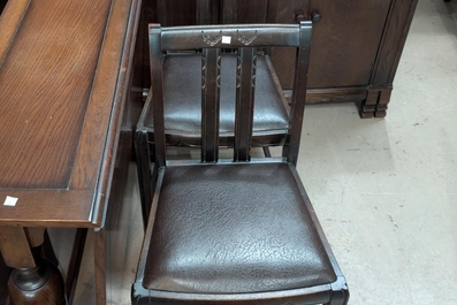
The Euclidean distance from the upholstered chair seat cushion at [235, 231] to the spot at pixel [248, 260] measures 8 cm.
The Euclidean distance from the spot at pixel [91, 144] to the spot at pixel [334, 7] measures 108 cm.
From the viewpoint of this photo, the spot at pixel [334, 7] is 258 cm away.
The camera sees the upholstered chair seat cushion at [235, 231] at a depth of 202 cm.
